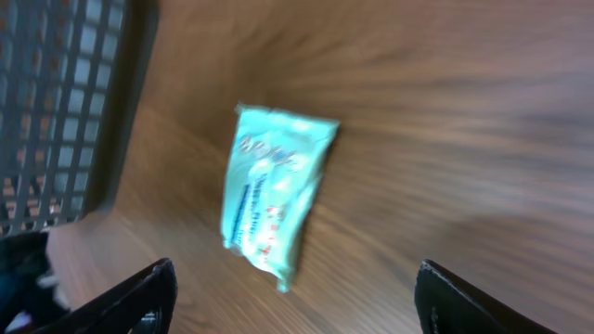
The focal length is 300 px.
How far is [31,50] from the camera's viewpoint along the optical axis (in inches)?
12.27

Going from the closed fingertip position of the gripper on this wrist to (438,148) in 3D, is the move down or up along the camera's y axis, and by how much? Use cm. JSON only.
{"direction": "up", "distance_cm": 4.5}

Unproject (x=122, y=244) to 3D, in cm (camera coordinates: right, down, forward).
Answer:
(-24.3, 11.2, 42.4)

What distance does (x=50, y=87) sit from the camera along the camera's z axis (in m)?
0.338

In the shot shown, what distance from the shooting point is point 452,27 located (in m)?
0.173

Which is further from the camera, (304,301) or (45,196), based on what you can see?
(45,196)

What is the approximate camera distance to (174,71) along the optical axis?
0.363 m

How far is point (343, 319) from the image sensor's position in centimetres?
20.5

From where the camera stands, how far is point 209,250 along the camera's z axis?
0.301 metres

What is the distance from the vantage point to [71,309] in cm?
53.9

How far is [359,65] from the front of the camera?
209mm

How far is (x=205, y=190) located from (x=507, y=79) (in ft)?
0.866

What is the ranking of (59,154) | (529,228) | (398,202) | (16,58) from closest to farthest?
1. (529,228)
2. (398,202)
3. (16,58)
4. (59,154)

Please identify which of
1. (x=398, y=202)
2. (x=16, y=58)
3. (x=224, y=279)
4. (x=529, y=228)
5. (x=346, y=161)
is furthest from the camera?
(x=16, y=58)

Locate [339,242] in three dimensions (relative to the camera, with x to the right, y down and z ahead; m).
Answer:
(0.032, 0.054, 0.211)

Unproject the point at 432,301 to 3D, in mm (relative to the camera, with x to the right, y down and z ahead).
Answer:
(39, 38, 83)

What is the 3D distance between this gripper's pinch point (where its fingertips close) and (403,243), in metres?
0.112

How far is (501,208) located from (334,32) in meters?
0.159

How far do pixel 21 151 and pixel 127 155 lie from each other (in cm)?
11.4

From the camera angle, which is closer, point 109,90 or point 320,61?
point 320,61

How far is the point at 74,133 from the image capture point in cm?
37.8

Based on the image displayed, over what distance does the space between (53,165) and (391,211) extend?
0.412 meters

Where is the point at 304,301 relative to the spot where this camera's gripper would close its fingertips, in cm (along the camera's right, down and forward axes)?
(0.8, 6.8, 13.1)

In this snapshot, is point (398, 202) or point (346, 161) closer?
point (398, 202)

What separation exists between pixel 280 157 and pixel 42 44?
0.302m

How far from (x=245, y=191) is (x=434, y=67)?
0.490 feet

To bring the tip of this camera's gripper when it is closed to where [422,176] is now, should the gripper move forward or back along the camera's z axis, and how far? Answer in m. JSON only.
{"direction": "forward", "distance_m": 0.084}
